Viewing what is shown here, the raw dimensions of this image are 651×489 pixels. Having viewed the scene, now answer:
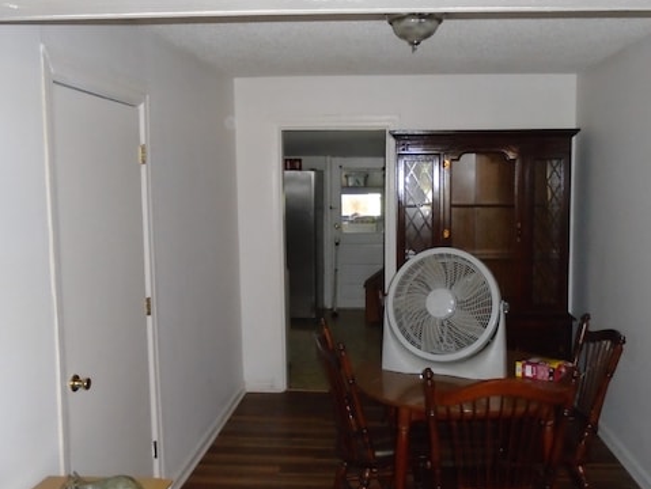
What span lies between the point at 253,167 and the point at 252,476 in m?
2.09

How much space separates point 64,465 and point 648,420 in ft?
8.38

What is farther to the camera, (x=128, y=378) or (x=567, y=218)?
(x=567, y=218)

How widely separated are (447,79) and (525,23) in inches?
50.8

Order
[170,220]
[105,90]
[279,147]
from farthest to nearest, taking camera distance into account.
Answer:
[279,147]
[170,220]
[105,90]

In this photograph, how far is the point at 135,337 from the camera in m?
2.64

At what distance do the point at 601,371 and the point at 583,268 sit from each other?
148 centimetres

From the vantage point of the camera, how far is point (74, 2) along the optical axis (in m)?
1.17

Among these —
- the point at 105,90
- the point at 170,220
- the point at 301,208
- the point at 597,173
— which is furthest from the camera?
the point at 301,208

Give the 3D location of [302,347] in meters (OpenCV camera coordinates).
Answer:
(-0.21, 0.96, 5.61)

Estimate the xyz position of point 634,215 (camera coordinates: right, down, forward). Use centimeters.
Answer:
(160, -15, 301)

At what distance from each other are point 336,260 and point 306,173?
137 cm

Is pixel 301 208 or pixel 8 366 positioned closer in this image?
pixel 8 366

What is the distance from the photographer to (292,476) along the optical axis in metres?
3.13

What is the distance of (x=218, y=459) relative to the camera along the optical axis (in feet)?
11.0

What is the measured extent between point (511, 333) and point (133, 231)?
2335 mm

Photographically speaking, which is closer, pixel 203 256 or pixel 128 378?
pixel 128 378

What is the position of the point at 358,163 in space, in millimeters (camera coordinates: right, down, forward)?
(406, -990, 7375)

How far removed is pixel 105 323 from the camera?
2.37m

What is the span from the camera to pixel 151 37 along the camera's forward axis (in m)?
2.86

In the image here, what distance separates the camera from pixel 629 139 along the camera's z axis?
3.08 metres

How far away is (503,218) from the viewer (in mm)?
3790

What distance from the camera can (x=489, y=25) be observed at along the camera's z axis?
9.07 ft
